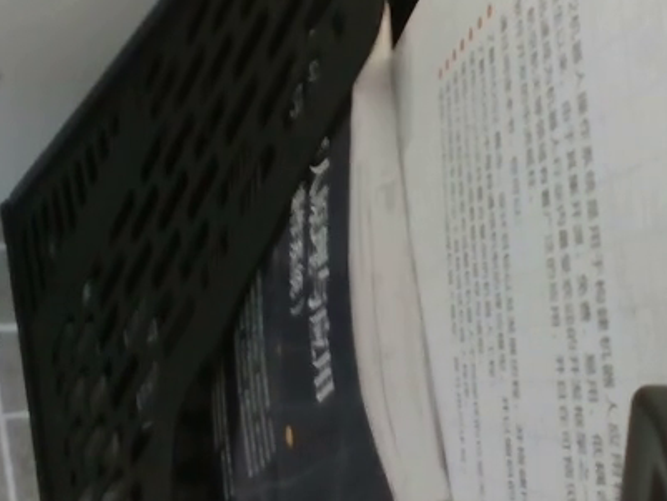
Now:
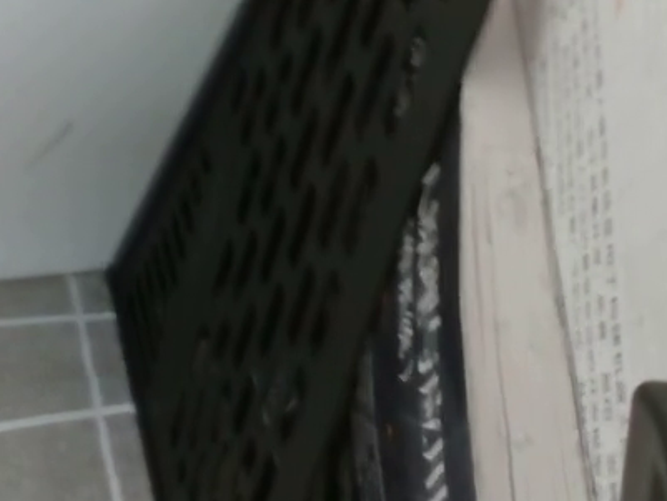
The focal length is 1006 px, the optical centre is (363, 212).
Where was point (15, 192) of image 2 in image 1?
out of view
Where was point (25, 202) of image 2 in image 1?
out of view
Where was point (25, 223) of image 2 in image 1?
out of view
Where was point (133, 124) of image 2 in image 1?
[53, 85]
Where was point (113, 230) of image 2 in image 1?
[17, 172]
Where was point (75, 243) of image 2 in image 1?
out of view
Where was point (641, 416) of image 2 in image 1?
on the gripper
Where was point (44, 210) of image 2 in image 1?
out of view
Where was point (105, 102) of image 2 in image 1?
[33, 64]
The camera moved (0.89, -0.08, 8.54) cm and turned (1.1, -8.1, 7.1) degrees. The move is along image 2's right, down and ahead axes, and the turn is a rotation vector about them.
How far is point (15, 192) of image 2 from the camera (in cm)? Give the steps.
Same point in image 1: out of view, so can't triangulate
Estimated depth ≈ 39.7 cm
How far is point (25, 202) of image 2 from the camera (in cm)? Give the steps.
Same point in image 1: out of view, so can't triangulate
Estimated depth ≈ 40.5 cm
